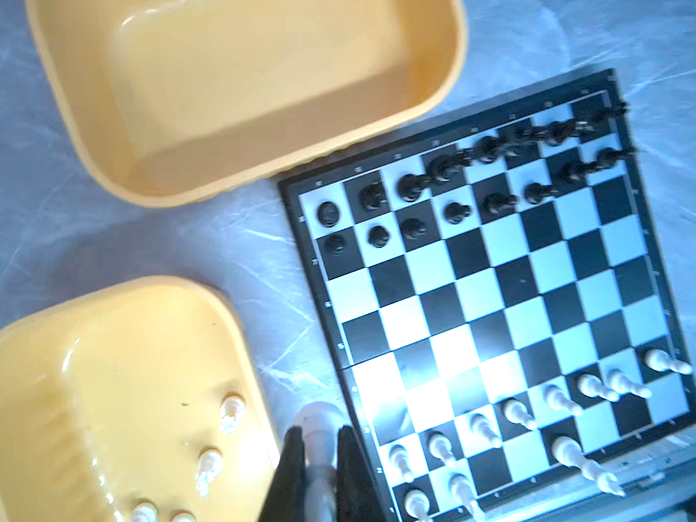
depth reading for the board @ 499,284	261 mm.
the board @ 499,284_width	278 mm.
